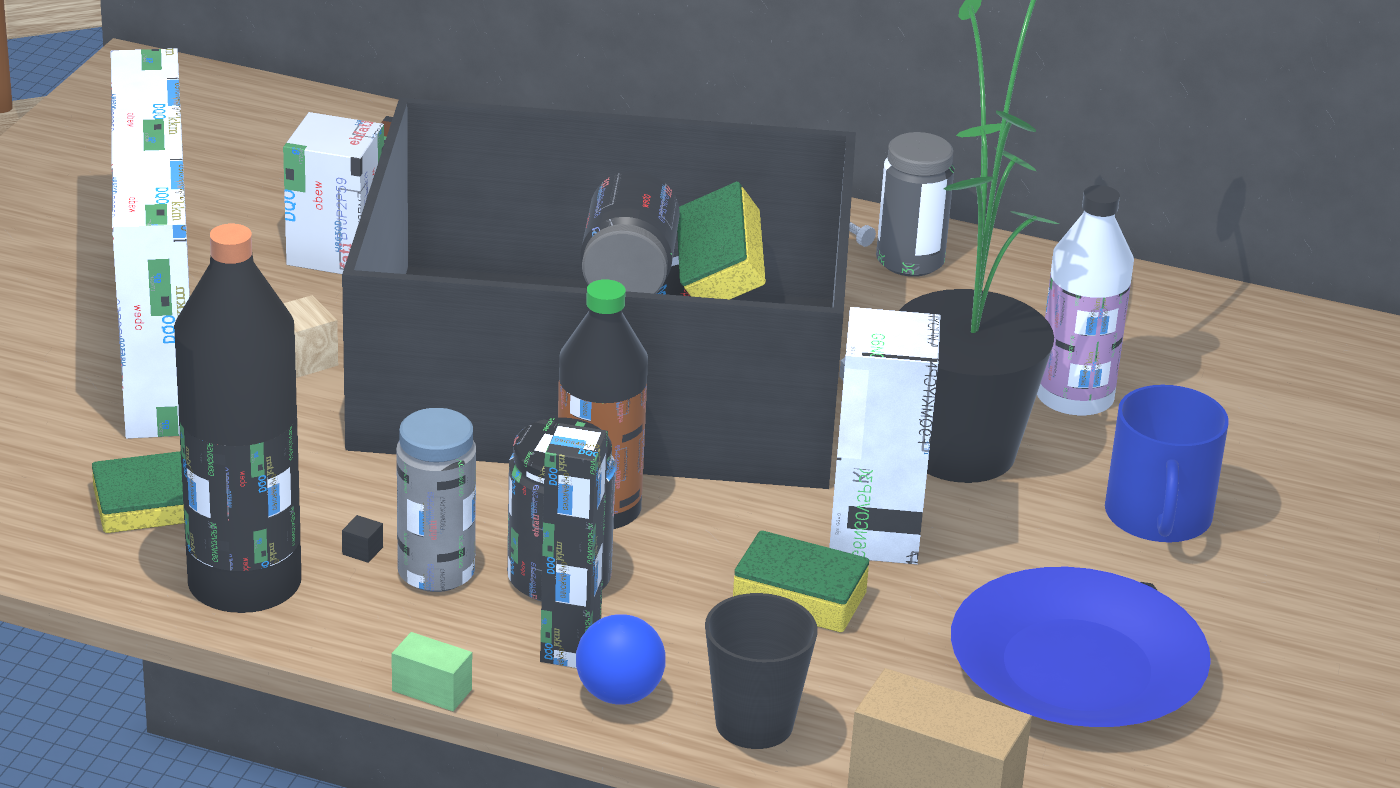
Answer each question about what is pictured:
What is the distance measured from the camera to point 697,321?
2.54 m

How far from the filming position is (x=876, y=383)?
244.3cm

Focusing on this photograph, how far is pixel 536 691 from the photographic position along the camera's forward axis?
237.9 centimetres

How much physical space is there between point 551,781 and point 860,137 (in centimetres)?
92.9

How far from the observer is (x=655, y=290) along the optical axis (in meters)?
2.68

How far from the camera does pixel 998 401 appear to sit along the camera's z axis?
2.57 meters

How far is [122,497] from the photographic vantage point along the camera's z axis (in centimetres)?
251.7

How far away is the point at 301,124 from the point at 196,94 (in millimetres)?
329

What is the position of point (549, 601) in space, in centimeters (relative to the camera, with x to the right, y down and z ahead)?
(-11.2, 15.5, 237.4)

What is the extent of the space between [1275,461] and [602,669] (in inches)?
26.42

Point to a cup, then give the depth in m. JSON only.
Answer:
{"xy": [758, 666], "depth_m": 2.278}

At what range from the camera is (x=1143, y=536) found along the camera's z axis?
2.58 m

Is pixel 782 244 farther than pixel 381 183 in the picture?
Yes

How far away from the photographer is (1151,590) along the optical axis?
2.48m

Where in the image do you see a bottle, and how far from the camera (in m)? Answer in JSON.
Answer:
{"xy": [1087, 308], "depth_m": 2.665}

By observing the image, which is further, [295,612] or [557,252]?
[557,252]

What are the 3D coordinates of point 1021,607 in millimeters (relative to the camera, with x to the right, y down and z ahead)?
(250, 166, 2476)

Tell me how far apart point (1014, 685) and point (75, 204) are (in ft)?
3.45

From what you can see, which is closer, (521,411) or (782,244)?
(521,411)
